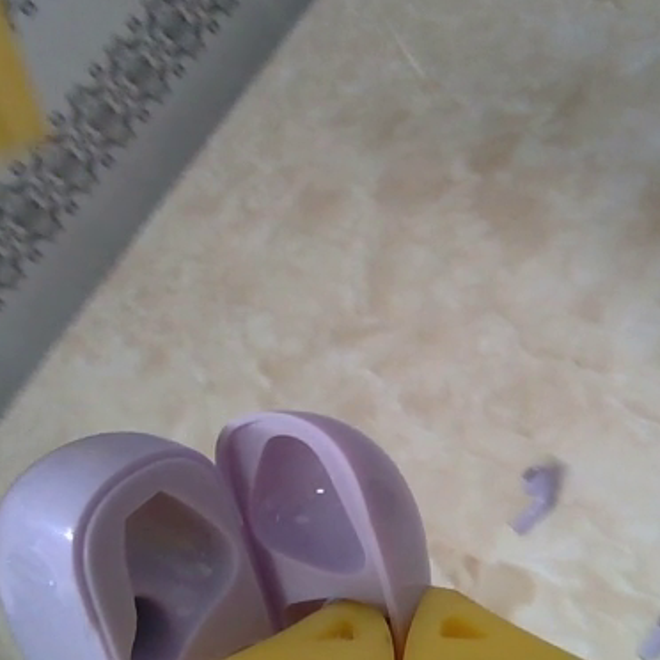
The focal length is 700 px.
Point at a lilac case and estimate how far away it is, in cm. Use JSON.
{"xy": [146, 561], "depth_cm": 9.0}
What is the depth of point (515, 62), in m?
0.49
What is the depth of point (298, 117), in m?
0.62
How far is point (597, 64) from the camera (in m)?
0.44
